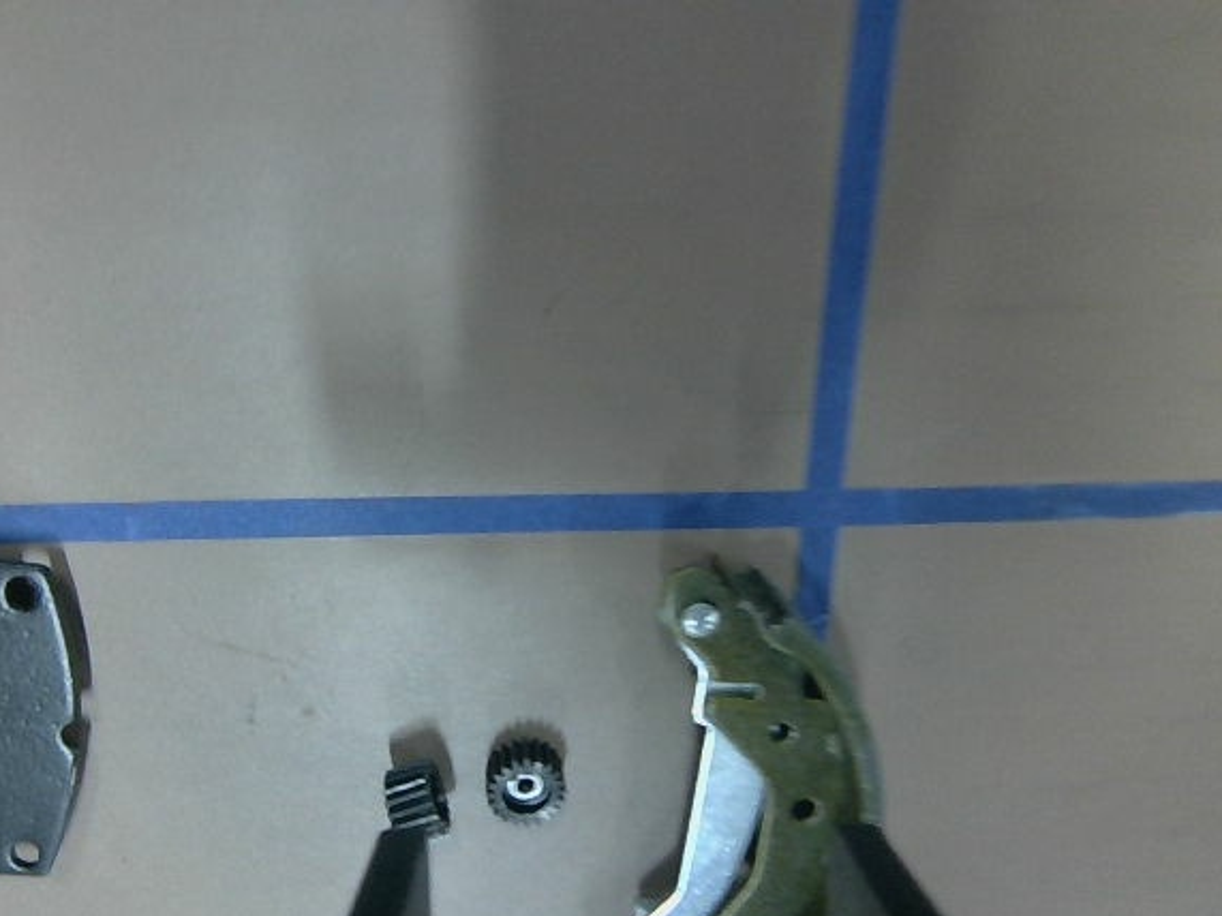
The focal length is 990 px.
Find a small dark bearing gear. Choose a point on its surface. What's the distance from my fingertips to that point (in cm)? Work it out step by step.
Where the fingertips would meet: at (626, 873), depth ≈ 16.0 cm
Small dark bearing gear: at (527, 790), depth ≈ 26.4 cm
Forward = object depth - fingertip depth = 26.4 - 16.0 = 10.4 cm
Right of the fingertips ≈ -1.8 cm
Down from the fingertips ≈ 1.5 cm
Total distance = √(forward² + right² + down²) = √(10.4² + (-1.8)² + 1.5²) = 10.7 cm
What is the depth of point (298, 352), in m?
0.224
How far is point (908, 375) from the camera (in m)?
0.240
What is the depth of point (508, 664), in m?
0.257
